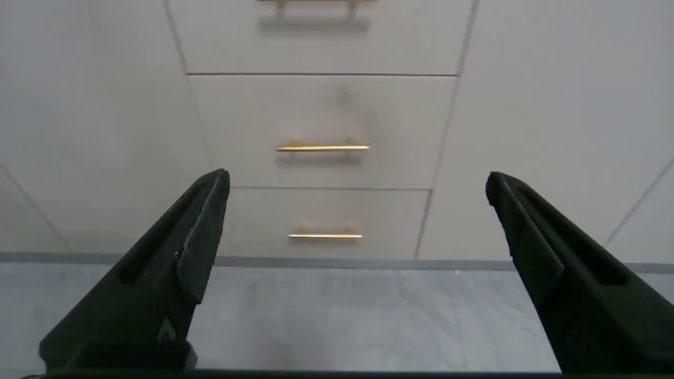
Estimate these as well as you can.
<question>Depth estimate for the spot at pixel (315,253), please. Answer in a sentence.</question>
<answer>From the lens, the spot at pixel (315,253) is about 85.0 cm away.</answer>
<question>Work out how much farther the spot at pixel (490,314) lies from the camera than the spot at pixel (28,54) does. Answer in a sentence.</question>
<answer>The extra depth of the spot at pixel (490,314) over the spot at pixel (28,54) is 27.3 cm.</answer>
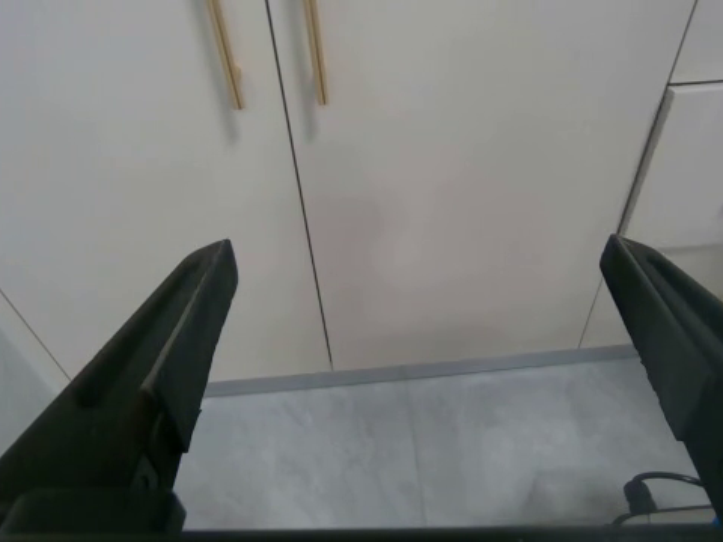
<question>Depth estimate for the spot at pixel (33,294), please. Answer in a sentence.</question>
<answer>From the lens, the spot at pixel (33,294) is about 63.0 cm away.</answer>
